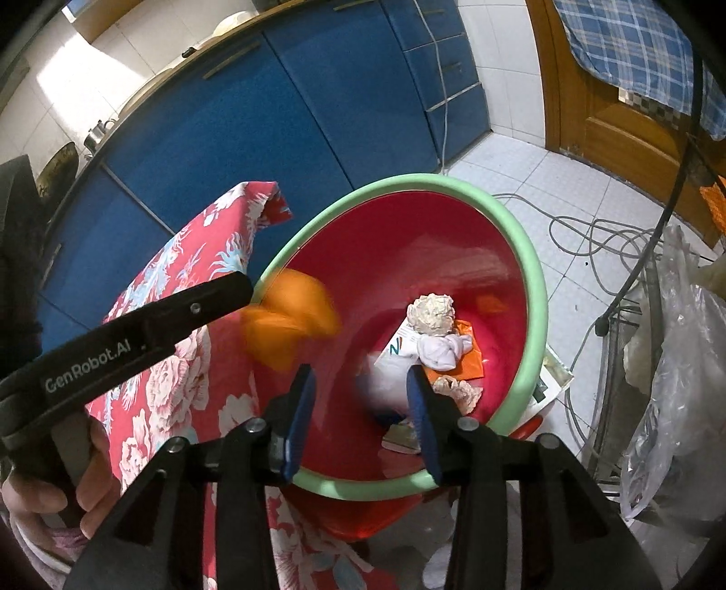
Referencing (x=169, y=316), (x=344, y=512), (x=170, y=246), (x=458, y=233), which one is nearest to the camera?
(x=169, y=316)

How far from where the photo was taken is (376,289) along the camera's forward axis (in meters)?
0.352

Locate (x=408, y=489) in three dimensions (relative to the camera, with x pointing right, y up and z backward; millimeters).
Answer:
(24, -98, -119)

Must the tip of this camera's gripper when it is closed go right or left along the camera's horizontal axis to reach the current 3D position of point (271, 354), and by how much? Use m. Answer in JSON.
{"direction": "left", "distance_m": 0.063}

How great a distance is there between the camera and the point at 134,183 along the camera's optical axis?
42.7cm

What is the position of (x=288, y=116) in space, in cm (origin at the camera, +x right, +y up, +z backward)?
(-18.2, 45.9, -56.9)

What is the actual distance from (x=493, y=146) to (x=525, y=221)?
1.532 ft

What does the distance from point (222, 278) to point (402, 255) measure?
213mm

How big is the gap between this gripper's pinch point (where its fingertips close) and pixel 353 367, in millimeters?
260

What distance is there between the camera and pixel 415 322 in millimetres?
361

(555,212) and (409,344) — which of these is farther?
(555,212)

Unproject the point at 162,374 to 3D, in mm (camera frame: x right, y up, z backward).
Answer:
(-183, -67, -202)

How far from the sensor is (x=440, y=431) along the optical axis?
3.05 inches

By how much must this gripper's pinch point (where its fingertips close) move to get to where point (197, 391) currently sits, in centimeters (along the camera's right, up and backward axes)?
(-12.1, -3.0, -4.1)

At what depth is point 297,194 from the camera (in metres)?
0.717

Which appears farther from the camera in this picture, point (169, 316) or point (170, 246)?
point (170, 246)

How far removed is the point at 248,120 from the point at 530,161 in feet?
3.338

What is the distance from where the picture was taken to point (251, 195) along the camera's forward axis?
33.6 centimetres

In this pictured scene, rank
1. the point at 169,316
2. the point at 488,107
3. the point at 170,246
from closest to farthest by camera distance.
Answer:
the point at 169,316
the point at 170,246
the point at 488,107

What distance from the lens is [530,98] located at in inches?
28.60

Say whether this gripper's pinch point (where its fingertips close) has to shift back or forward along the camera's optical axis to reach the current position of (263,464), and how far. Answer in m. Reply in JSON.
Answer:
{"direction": "back", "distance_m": 0.064}

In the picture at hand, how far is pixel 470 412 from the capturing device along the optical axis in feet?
1.037

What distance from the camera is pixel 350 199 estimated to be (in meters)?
0.245

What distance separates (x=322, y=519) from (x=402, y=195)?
0.271 m

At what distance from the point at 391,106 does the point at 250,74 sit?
447 millimetres

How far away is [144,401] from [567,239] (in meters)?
1.005

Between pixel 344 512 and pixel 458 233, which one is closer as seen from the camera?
pixel 344 512
